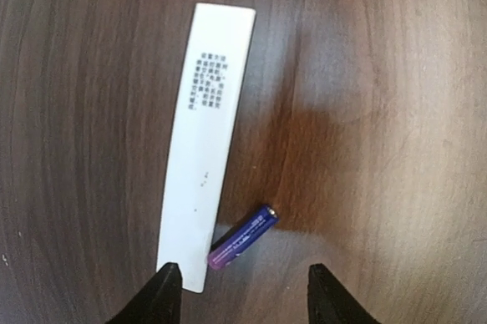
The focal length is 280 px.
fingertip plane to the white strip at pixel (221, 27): 7 centimeters.
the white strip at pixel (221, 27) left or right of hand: Left.
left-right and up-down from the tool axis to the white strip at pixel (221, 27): 1 centimeter left; 8 centimeters up.
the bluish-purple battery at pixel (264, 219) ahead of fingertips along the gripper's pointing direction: 3 centimeters.
